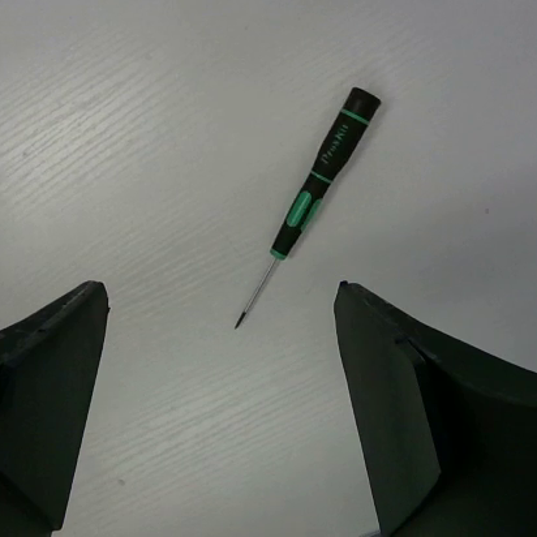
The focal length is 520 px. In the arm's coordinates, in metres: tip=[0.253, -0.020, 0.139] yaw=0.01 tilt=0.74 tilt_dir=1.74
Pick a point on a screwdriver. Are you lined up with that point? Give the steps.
Screwdriver: pixel (360, 107)
Going straight down, the gripper lands at: (259, 227)
Error right in the image: about 0.052 m
Error up in the image: about 0.062 m
Image right, in the arm's axes = (cos(yaw), sin(yaw)) = (cos(0.01), sin(0.01)) = (1.000, 0.010)
Image up, in the arm's axes = (-sin(yaw), cos(yaw)) = (-0.010, 1.000)
Move = error right * image right + error up * image up = 0.052 * (1.000, 0.010) + 0.062 * (-0.010, 1.000) = (0.051, 0.063) m
New position = tip + move = (0.253, -0.020) + (0.051, 0.063) = (0.304, 0.043) m
Distance to move = sqrt(0.051^2 + 0.063^2) = 0.081 m
Lined up (within 0.02 m)? 0.081 >= 0.02, so no
